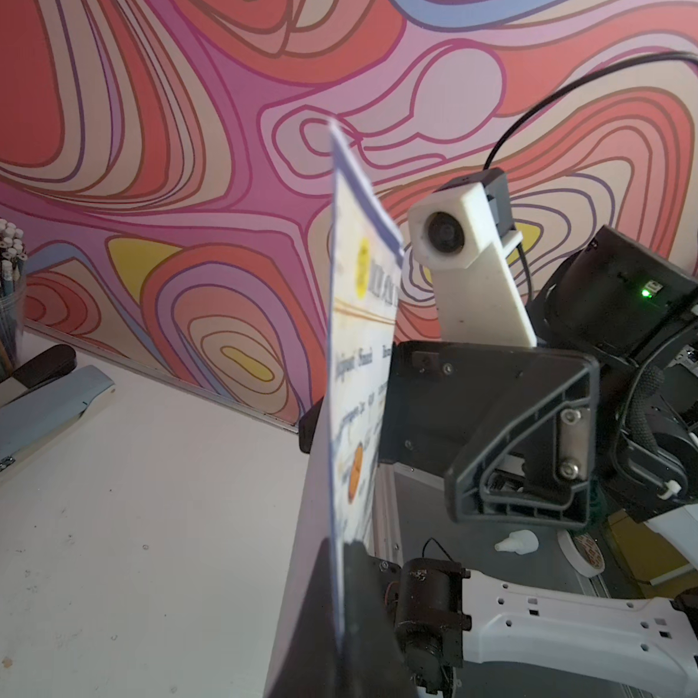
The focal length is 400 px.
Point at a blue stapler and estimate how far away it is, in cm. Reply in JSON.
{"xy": [13, 434], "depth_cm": 37.8}
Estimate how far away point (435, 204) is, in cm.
19.0
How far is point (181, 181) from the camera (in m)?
0.465
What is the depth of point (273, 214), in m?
0.486
